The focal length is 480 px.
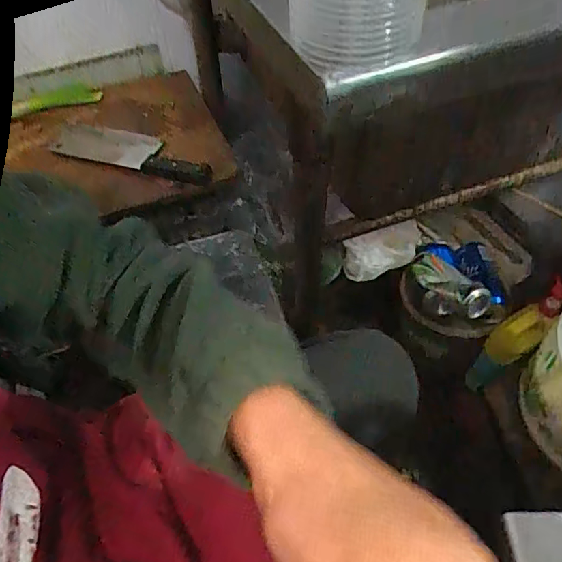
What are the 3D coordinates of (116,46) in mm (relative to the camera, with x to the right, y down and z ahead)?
(-302, -431, 874)

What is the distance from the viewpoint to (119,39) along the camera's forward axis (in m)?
0.870

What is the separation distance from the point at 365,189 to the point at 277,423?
0.622m

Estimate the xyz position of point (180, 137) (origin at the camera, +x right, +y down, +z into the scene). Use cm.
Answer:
(-16.5, -23.5, 78.2)

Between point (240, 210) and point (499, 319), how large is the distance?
1.702ft

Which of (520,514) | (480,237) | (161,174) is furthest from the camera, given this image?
(480,237)

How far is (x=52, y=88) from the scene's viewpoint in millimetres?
855

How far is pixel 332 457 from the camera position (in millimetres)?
217

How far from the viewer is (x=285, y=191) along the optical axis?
870 mm

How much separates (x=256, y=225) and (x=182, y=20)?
1.192 ft

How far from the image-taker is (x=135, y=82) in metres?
0.846

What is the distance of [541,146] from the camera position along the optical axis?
66.1 cm

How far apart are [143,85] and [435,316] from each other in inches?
26.72

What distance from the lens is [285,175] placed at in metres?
0.848

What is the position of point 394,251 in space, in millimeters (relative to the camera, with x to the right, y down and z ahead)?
(222, -58, 931)

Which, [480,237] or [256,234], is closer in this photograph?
[256,234]

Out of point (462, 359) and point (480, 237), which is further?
point (480, 237)

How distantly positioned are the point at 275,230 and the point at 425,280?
295 mm

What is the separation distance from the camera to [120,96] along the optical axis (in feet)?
2.826

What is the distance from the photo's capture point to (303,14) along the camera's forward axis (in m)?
0.323

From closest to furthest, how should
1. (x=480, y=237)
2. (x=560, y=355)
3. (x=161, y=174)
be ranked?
(x=560, y=355), (x=161, y=174), (x=480, y=237)

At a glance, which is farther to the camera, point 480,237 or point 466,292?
point 480,237

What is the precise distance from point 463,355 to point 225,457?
0.781 m
